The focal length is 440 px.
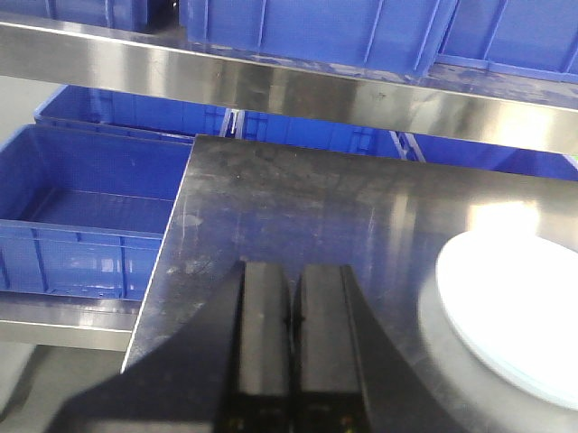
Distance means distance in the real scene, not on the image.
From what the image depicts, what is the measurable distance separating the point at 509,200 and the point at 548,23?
287mm

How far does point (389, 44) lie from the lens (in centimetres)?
55.7

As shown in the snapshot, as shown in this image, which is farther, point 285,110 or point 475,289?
point 285,110

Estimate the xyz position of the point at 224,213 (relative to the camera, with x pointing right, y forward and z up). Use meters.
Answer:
(-0.055, 0.441, -0.015)

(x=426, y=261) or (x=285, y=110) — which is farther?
(x=285, y=110)

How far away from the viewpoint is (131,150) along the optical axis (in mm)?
1038

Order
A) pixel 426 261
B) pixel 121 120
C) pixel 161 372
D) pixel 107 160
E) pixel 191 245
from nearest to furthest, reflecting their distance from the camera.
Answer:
1. pixel 161 372
2. pixel 191 245
3. pixel 426 261
4. pixel 107 160
5. pixel 121 120

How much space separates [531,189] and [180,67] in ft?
1.496

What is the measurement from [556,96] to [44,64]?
0.634 meters

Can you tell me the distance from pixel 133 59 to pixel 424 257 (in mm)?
372

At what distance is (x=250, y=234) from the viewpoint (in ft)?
1.380

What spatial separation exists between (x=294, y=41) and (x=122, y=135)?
59.6cm

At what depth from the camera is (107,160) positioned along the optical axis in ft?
3.455

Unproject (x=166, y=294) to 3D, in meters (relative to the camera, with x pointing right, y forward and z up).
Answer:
(-0.088, 0.348, -0.075)

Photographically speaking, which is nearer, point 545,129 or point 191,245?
point 191,245

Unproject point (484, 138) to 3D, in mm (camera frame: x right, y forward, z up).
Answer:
(251, 554, 74)

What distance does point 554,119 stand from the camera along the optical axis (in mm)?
543

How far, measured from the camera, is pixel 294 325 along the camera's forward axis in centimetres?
9.5

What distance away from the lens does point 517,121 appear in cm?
54.3

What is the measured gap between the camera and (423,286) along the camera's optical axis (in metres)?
0.399

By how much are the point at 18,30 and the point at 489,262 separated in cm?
53.3

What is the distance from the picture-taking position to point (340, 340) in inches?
3.38

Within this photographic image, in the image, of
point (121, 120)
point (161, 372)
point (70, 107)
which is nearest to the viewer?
point (161, 372)
